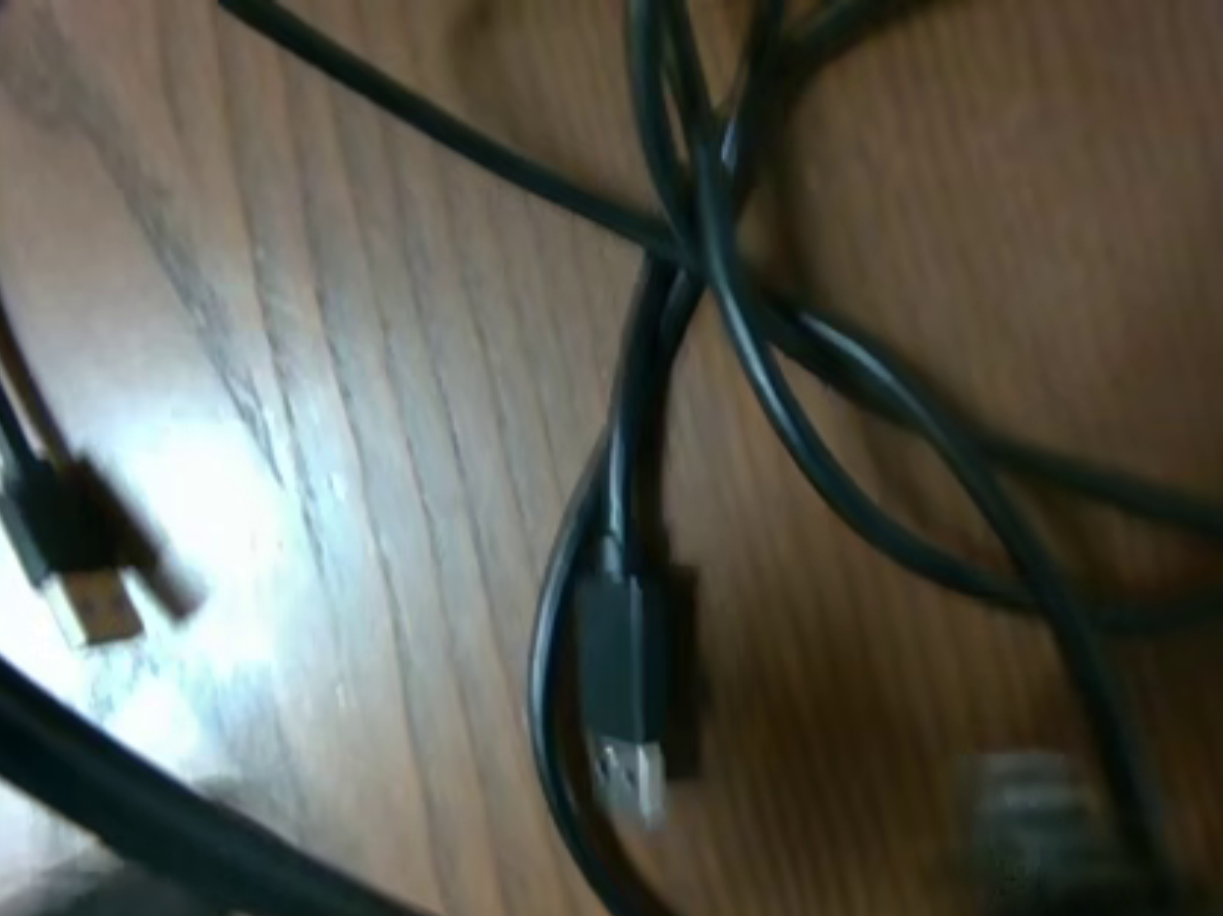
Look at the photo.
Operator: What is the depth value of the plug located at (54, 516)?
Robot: 16.2 cm
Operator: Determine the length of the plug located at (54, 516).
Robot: 3.3 cm
